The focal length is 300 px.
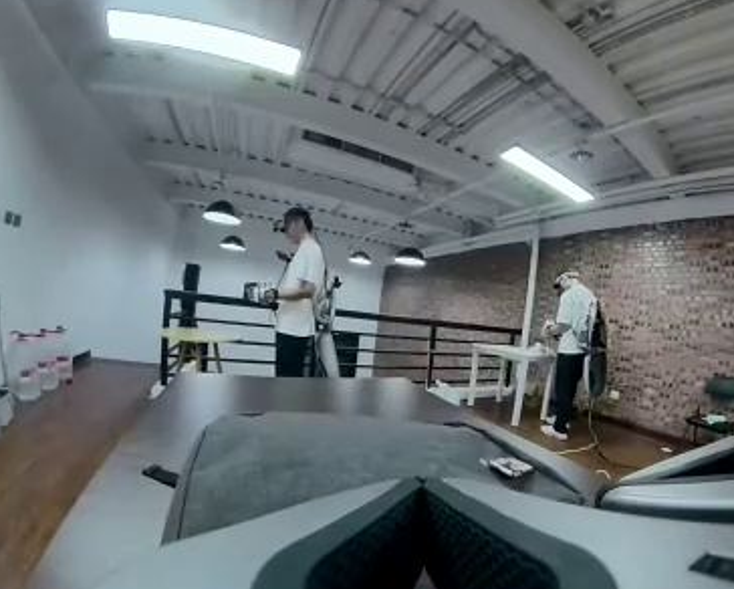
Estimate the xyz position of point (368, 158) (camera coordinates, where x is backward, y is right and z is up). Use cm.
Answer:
(-347.5, -1.8, 160.2)

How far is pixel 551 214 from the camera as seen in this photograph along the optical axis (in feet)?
12.398

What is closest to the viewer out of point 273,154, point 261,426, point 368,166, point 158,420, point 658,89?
point 261,426

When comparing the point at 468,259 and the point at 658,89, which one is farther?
the point at 468,259

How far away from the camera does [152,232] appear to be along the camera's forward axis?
4.585m

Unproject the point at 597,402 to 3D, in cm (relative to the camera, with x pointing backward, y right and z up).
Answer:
(-290.2, 278.2, -130.3)

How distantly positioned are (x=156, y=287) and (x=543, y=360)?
19.668 feet

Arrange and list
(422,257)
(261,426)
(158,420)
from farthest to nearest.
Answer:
(422,257) > (158,420) > (261,426)

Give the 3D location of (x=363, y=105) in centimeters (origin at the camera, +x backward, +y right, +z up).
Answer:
(-287.1, -7.8, 190.8)

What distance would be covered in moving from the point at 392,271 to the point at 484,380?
3.085 m

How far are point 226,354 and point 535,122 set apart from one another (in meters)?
4.836

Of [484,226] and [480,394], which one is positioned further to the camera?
[484,226]

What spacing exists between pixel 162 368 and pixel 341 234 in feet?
14.832

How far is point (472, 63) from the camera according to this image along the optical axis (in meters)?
2.011

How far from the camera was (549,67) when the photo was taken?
4.907ft

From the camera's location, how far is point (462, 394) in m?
3.332

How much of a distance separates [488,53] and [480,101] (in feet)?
1.988

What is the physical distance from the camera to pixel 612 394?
275.5 cm

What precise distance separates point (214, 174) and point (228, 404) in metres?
4.596

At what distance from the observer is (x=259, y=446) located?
267mm

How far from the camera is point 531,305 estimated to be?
159.14 inches

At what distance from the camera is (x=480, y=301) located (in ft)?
16.873
